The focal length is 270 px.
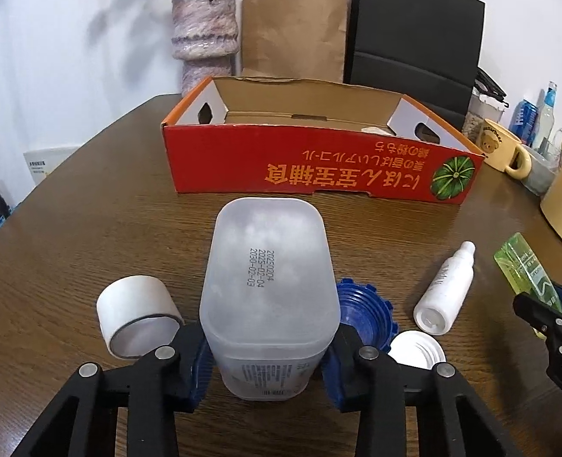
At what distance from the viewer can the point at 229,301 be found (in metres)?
0.075

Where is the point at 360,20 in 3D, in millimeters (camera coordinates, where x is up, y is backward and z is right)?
(350, -331, 139)

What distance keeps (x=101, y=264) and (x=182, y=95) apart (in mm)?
428

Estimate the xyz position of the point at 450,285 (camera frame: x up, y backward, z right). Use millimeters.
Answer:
(-36, -145, 111)

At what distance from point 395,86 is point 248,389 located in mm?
494

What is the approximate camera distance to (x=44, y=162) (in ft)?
2.261

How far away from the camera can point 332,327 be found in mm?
74

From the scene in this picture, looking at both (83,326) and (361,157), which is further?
(361,157)

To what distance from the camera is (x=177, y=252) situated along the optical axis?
18.5 cm

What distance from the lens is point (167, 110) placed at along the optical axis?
42.8 centimetres

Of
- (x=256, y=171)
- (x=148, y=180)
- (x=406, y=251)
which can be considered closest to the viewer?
(x=406, y=251)

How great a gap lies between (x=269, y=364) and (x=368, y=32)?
1.597 ft

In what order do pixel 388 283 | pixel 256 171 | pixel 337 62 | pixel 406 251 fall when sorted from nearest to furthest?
pixel 388 283 < pixel 406 251 < pixel 256 171 < pixel 337 62

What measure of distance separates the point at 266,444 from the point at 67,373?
124 mm

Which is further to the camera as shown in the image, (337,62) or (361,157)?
(337,62)

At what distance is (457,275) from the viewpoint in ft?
0.497

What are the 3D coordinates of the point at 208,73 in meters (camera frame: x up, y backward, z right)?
(0.291, -0.423, -0.131)

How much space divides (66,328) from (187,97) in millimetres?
244

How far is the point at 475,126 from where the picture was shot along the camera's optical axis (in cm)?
41.6

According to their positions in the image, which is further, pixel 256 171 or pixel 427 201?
pixel 427 201

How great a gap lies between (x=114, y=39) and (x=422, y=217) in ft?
2.442

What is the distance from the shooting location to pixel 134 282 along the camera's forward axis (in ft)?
0.373

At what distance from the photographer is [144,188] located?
0.794 ft
